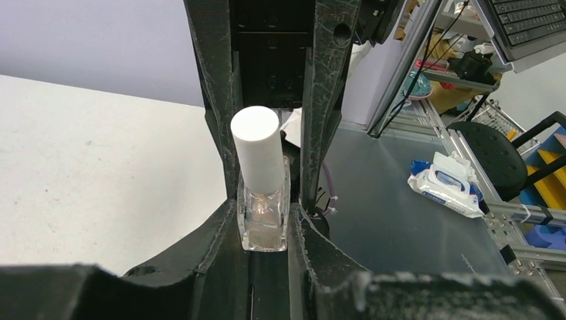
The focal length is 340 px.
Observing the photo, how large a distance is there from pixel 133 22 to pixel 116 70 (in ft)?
0.45

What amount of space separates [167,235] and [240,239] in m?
0.46

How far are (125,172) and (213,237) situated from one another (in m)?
0.60

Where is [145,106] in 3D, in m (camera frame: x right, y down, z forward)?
(-0.324, -0.127, 0.782)

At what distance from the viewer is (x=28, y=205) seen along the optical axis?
0.54 metres

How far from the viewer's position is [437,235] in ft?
2.25

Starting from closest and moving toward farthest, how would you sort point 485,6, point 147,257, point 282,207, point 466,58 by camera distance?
1. point 282,207
2. point 147,257
3. point 485,6
4. point 466,58

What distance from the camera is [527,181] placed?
104.5 centimetres

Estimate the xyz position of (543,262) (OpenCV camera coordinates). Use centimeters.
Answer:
(53.2, 21.0, 67.9)

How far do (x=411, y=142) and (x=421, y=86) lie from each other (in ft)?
1.12

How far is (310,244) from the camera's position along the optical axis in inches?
3.67

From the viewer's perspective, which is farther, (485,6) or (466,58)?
(466,58)

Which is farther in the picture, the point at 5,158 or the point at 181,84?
the point at 181,84

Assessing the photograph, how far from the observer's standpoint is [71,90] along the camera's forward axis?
76.9cm

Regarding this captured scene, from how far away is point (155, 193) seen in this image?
24.08 inches

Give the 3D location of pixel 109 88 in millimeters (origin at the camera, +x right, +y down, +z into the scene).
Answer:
(-439, -181, 836)

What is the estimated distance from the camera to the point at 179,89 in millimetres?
841

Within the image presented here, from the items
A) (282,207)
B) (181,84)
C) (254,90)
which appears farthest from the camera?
(181,84)

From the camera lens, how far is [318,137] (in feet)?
0.50

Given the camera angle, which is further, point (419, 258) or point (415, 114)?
point (415, 114)

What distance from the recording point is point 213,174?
0.67 m

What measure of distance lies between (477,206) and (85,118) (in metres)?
0.87

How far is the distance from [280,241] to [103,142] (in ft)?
2.14
